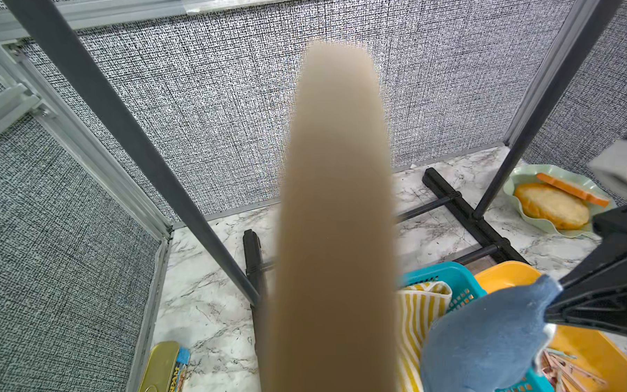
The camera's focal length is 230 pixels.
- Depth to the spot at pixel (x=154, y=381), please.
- 39.5 cm
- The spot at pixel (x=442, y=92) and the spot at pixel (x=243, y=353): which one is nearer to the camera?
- the spot at pixel (x=243, y=353)
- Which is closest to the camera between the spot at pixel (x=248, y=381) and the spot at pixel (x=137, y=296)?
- the spot at pixel (x=248, y=381)
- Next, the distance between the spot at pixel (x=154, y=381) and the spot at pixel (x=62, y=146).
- 45.7 cm
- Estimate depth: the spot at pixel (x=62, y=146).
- 48.4 cm
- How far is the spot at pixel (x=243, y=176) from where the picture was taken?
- 68.3 cm
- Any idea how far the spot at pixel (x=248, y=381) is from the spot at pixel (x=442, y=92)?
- 77.8 cm
